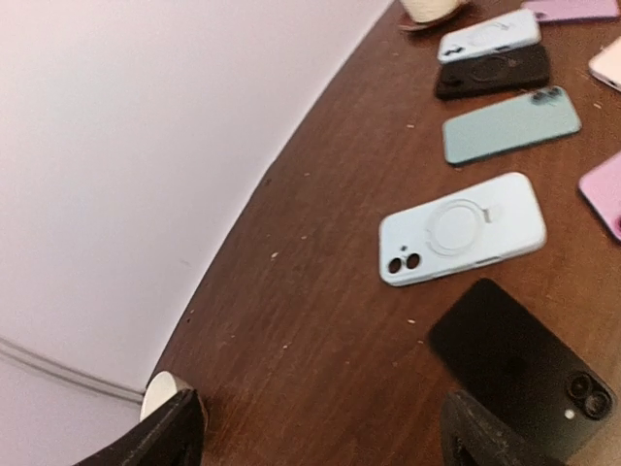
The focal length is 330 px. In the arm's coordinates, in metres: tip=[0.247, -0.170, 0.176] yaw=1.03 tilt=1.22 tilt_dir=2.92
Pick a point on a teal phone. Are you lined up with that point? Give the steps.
Teal phone: at (541, 116)
Going straight down, the gripper lands at: (470, 428)
Gap right in the image ≈ 0.155 m
Gap up in the image ≈ 0.240 m
Image right, in the arm's axes = (cos(yaw), sin(yaw)) = (cos(1.03), sin(1.03)) = (0.515, 0.857)
Image up, in the arm's axes = (-sin(yaw), cos(yaw)) = (-0.857, 0.515)
Move = gap right × image right + gap up × image up = 0.155 × (0.515, 0.857) + 0.240 × (-0.857, 0.515) = (-0.126, 0.256) m
New position = tip + move = (0.247, -0.170) + (-0.126, 0.256) = (0.121, 0.086) m
Distance to move = √((-0.126)² + 0.256²) = 0.285 m
Lined up (within 0.02 m)? 0.285 ≥ 0.02, so no
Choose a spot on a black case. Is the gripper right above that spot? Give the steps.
Black case: at (522, 67)
Going straight down, the gripper lands at: (470, 428)
Gap right in the image ≈ 0.180 m
Gap up in the image ≈ 0.322 m
Image right, in the arm's axes = (cos(yaw), sin(yaw)) = (cos(1.03), sin(1.03)) = (0.515, 0.857)
Image up, in the arm's axes = (-sin(yaw), cos(yaw)) = (-0.857, 0.515)
Move = gap right × image right + gap up × image up = 0.180 × (0.515, 0.857) + 0.322 × (-0.857, 0.515) = (-0.183, 0.320) m
New position = tip + move = (0.247, -0.170) + (-0.183, 0.320) = (0.064, 0.150) m
Distance to move = √((-0.183)² + 0.320²) = 0.369 m
Lined up (within 0.02 m)? 0.369 ≥ 0.02, so no
